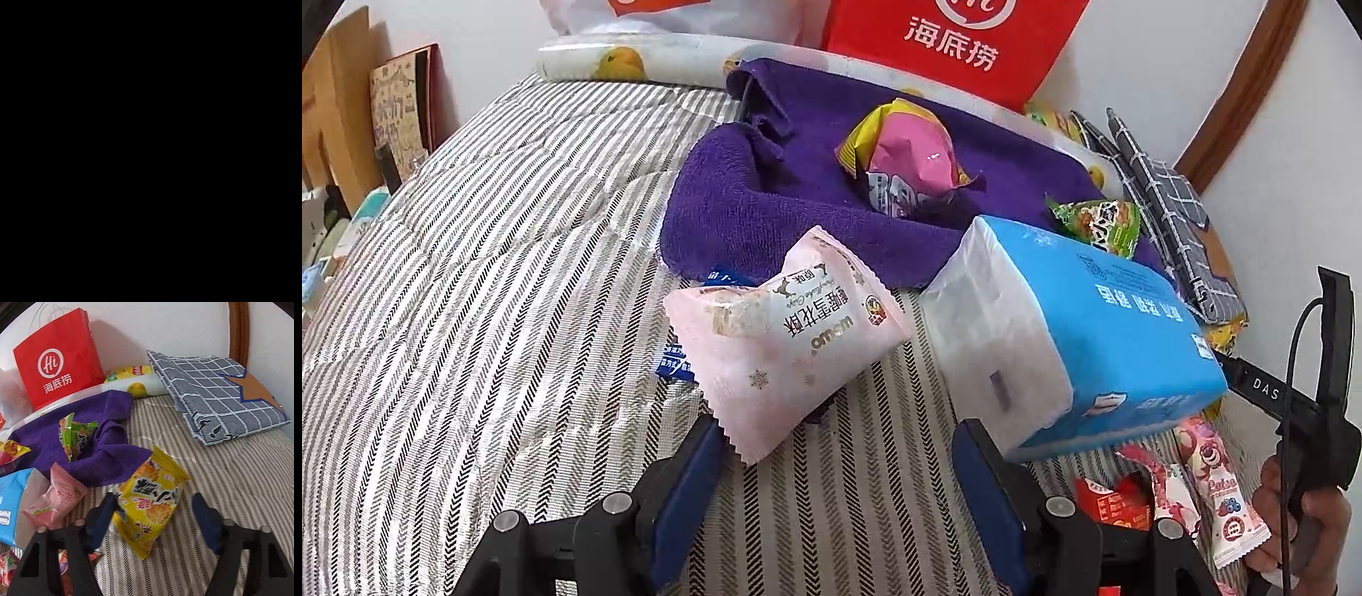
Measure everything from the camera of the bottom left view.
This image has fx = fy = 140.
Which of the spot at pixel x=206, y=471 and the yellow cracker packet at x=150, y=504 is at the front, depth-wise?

The yellow cracker packet at x=150, y=504

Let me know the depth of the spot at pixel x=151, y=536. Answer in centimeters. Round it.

Approx. 9 cm

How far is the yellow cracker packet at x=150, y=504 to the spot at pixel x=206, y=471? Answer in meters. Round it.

Approx. 0.08 m

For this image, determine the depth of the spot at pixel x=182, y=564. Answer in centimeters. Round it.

Approx. 8 cm

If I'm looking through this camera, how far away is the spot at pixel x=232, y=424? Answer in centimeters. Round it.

Approx. 16 cm

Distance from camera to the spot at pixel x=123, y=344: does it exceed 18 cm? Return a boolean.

True

